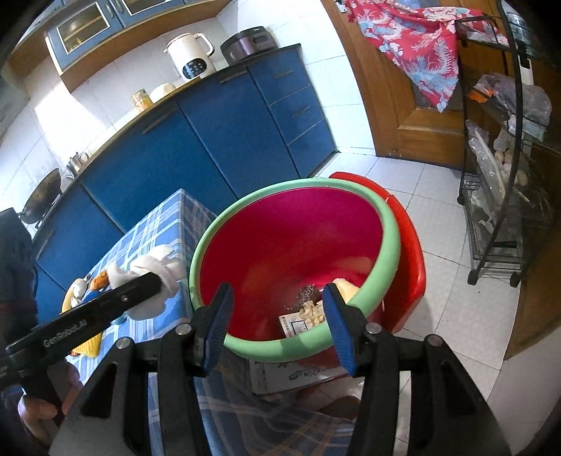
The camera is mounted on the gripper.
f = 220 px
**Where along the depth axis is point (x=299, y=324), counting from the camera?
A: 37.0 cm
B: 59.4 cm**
A

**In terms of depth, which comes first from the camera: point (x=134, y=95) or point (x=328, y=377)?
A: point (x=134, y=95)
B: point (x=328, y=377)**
B

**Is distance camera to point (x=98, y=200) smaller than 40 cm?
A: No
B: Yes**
A

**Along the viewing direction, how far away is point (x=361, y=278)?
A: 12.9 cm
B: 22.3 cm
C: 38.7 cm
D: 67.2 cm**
C

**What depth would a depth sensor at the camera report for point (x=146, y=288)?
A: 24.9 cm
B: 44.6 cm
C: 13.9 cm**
C

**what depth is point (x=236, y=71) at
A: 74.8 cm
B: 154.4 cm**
A

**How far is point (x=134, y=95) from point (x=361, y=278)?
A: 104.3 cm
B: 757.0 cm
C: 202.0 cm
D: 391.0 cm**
A

